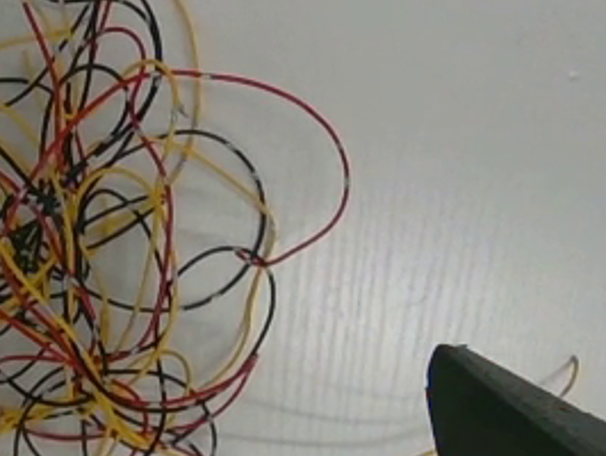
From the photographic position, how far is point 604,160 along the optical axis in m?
0.324

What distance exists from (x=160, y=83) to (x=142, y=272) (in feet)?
0.207

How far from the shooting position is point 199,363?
0.981 feet

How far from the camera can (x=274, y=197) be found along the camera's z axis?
0.304 m

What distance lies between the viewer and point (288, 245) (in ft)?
0.999

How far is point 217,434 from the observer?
30.0cm

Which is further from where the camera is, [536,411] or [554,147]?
[554,147]

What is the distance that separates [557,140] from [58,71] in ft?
0.560

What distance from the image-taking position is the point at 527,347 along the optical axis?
31.9 centimetres

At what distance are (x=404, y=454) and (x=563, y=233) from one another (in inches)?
3.68

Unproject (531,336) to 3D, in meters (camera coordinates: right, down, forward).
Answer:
(0.077, 0.038, 0.320)

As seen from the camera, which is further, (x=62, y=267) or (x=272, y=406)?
(x=272, y=406)

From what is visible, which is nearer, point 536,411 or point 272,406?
point 536,411

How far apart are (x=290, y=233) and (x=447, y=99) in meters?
0.070

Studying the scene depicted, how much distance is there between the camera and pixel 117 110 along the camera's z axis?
29.4cm

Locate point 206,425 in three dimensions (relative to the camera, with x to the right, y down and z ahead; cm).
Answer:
(-3.3, 6.7, 30.0)

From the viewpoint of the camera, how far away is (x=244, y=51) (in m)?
0.302

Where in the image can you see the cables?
[44,297]
